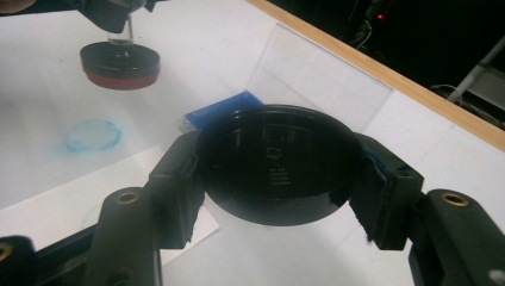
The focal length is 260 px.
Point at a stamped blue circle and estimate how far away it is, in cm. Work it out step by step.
Pixel: (93, 136)
Edges: (67, 135), (120, 135)
Span in pixels = 120 - 67 = 53 px
Real span ≈ 4.9 cm
Distance from the camera = focal length * real span / span in pixels = 260 * 4.9 / 53 = 24.0 cm
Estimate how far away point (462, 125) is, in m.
0.38
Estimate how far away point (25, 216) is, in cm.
19.0
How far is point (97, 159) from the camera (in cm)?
23.3
